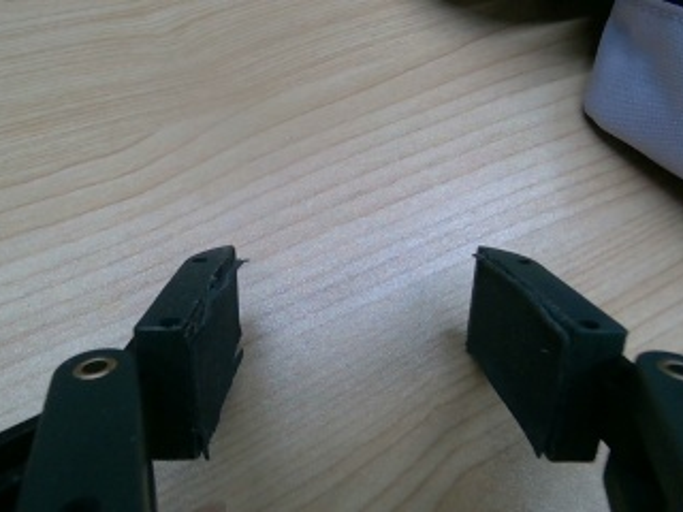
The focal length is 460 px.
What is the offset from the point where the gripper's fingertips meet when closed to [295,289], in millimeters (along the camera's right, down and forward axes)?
(-13, 1, 1)

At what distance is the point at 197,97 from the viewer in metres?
0.148

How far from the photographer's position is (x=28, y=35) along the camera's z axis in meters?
0.160

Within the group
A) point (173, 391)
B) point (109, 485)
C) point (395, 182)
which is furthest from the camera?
point (395, 182)

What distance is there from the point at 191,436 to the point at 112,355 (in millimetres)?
18

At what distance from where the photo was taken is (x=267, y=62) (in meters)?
0.158

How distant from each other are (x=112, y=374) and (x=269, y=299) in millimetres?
53

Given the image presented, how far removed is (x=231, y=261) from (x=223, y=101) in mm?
78

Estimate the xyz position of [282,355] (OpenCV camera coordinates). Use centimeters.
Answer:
(-1.4, 2.3, 10.7)

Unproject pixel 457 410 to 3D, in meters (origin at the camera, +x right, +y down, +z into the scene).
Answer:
(0.025, 0.034, 0.103)

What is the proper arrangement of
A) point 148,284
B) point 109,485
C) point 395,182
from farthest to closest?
point 395,182
point 148,284
point 109,485

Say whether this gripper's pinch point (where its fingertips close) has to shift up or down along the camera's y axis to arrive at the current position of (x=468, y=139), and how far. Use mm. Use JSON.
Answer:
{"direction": "up", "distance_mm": 43}

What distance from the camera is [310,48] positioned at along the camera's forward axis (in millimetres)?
163

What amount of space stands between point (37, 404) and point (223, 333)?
0.052 metres

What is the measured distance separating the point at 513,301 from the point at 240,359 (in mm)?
60

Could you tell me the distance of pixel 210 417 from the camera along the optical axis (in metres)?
0.075

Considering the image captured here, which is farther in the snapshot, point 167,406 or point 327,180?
point 327,180

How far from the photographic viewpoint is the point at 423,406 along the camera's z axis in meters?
0.103

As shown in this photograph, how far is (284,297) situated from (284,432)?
0.032 m

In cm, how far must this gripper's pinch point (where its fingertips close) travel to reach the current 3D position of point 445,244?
2.9

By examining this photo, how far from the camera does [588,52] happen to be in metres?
0.168

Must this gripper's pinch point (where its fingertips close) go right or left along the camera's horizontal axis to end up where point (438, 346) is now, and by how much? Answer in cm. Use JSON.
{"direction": "right", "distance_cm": 2.1}

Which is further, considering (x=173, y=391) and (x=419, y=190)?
(x=419, y=190)

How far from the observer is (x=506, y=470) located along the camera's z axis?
97 mm

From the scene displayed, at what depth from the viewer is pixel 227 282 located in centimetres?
8.5

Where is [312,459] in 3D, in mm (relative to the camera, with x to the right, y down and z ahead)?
(-6, 42, 96)

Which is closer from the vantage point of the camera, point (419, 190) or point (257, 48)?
point (419, 190)
